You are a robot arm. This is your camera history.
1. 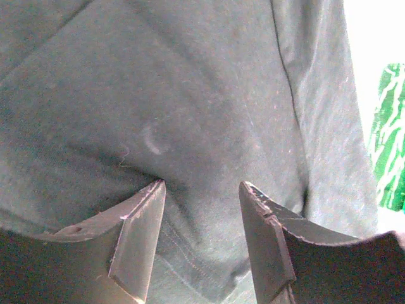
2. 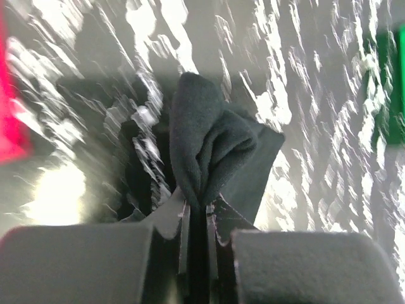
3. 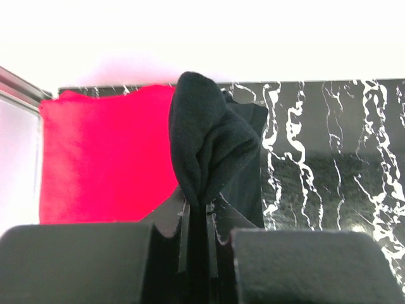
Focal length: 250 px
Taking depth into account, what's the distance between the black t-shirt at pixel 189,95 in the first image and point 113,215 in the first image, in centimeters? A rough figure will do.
9 centimetres
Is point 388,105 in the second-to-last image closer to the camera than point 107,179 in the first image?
no
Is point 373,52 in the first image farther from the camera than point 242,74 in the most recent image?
no
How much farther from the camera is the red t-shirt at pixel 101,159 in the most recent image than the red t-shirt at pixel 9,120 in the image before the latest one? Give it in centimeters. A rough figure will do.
13 centimetres
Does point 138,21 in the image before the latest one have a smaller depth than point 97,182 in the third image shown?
yes
